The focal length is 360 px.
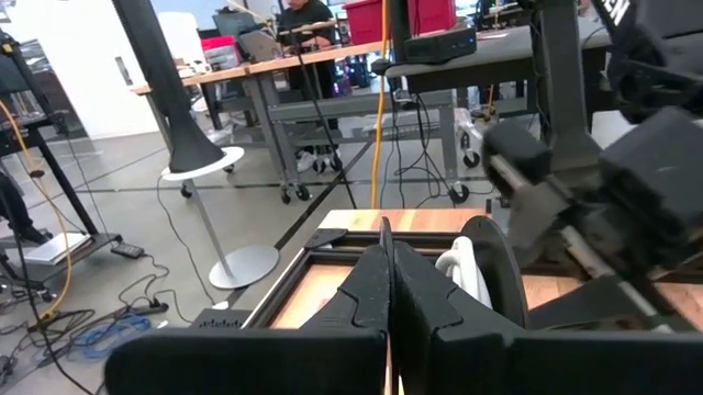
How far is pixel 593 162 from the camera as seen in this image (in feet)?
1.279

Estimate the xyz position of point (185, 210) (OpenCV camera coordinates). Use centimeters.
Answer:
(-137.5, 7.5, 287.8)

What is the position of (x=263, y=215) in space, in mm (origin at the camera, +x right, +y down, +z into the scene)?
(-649, 104, 2530)

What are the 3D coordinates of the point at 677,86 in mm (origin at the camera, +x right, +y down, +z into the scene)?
(188, -67, 205)

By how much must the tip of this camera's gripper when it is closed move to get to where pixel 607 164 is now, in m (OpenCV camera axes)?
(0.111, -0.037, 0.058)

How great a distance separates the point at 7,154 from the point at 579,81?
262.4cm

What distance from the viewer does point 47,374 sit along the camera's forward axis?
151.5cm

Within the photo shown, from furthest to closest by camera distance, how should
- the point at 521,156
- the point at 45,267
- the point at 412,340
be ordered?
1. the point at 45,267
2. the point at 521,156
3. the point at 412,340

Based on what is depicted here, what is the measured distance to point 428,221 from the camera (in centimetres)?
64.5

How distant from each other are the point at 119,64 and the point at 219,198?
3269 millimetres

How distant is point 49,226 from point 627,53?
3.477 meters

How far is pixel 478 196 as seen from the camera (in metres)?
2.172

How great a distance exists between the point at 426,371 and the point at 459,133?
2.355 metres

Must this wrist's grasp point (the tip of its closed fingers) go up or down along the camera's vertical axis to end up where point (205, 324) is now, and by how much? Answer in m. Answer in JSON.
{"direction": "down", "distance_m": 0.249}

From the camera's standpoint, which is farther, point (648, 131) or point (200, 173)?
point (200, 173)

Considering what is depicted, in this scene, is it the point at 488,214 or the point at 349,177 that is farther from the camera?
the point at 349,177

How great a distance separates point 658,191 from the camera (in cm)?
15.2

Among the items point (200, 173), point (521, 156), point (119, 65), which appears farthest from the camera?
point (119, 65)

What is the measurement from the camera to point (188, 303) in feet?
5.850

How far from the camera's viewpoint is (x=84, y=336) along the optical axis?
1685 mm

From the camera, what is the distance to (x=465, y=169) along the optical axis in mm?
2536

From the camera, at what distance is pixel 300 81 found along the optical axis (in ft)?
8.030

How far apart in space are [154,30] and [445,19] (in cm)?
120.3

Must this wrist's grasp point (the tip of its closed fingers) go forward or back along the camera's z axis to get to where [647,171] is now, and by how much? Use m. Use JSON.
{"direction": "forward", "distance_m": 0.045}

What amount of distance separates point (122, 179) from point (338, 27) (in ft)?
9.912

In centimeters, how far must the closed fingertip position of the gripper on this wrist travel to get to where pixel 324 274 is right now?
46.8

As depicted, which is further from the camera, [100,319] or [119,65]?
[119,65]
